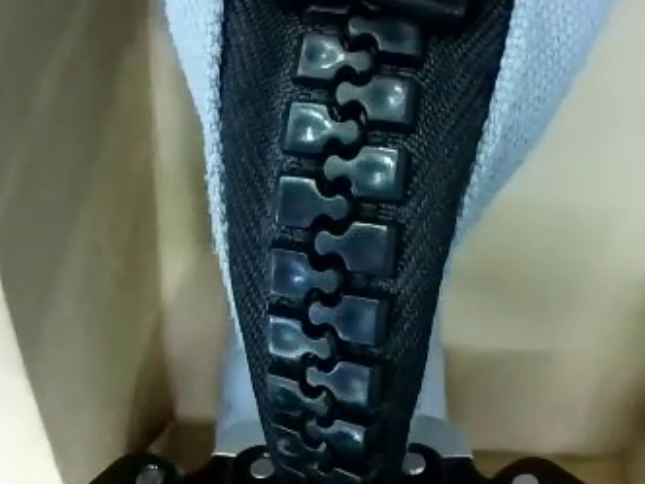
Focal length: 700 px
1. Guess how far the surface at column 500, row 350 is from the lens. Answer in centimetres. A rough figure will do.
23 centimetres from the camera.
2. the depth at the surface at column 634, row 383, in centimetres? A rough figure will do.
The depth is 23 centimetres.
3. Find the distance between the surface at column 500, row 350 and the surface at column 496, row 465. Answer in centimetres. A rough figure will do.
I'd say 6 centimetres.
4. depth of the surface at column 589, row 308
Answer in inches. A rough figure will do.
Somewhere near 8 inches.
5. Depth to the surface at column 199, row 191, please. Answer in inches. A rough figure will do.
Around 8 inches.
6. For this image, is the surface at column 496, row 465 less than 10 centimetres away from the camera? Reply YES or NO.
NO
